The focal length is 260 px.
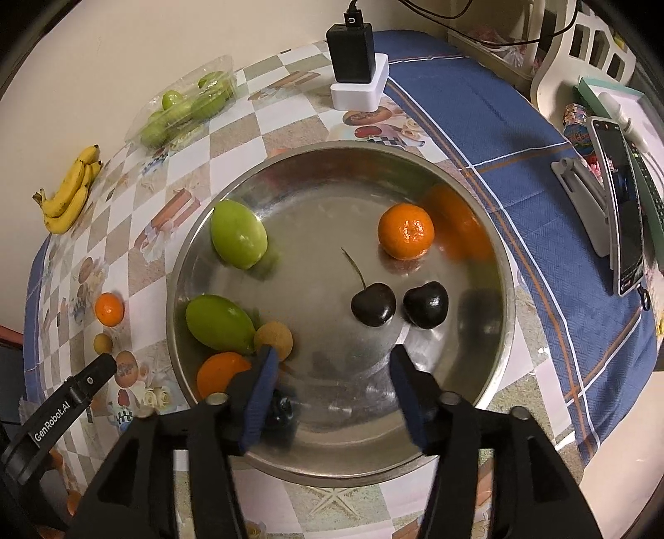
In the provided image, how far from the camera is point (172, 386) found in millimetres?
179

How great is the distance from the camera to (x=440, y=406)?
2.61 inches

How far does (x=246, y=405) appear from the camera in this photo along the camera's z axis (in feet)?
0.23

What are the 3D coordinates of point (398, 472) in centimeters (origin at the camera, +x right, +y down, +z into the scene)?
(3.7, 10.1, 10.7)

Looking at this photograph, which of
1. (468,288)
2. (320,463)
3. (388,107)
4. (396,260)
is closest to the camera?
(320,463)

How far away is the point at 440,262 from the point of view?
16.6 centimetres

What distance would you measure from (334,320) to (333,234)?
0.07 m

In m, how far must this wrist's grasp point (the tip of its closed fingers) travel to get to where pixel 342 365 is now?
0.04

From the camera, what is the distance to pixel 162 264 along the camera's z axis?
8.48 inches

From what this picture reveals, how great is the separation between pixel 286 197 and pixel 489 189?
0.574 feet

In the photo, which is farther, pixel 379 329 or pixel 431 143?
pixel 431 143

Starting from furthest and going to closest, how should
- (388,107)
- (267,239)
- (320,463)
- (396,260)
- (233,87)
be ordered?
(233,87) → (388,107) → (267,239) → (396,260) → (320,463)

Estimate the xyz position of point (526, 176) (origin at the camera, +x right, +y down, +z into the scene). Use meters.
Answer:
(0.187, -0.105, 0.174)

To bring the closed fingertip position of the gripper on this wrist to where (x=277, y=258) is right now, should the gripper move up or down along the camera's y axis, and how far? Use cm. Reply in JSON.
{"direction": "up", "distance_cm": 5.7}

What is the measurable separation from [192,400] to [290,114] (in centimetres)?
29.7

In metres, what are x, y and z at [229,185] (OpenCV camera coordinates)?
(-0.083, -0.081, 0.184)

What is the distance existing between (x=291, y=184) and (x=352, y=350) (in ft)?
0.45

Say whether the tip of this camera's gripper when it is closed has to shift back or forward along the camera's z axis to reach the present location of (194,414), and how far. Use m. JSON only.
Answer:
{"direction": "back", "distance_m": 0.066}

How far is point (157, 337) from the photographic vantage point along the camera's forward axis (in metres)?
0.20

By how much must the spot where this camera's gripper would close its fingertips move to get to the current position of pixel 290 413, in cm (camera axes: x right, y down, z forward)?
(-2.7, 4.8, 2.1)

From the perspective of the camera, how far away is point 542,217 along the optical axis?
161 millimetres

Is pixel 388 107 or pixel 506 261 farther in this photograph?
pixel 388 107

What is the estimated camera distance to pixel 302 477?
11.5 centimetres

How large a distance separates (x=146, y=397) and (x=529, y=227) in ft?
1.24

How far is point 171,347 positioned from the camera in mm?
153

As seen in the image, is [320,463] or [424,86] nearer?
[320,463]

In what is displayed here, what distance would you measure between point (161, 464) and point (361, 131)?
0.28 metres
